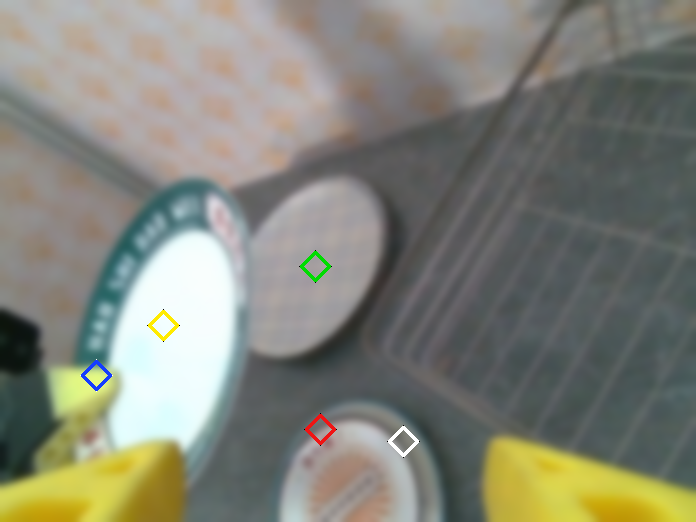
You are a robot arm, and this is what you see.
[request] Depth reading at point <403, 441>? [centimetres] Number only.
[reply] 49.7
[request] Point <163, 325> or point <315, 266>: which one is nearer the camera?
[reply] point <163, 325>
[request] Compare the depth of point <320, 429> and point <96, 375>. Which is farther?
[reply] point <320, 429>
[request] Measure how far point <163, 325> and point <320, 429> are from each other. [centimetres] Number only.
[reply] 32.0
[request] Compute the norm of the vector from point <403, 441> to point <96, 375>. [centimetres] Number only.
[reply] 30.5
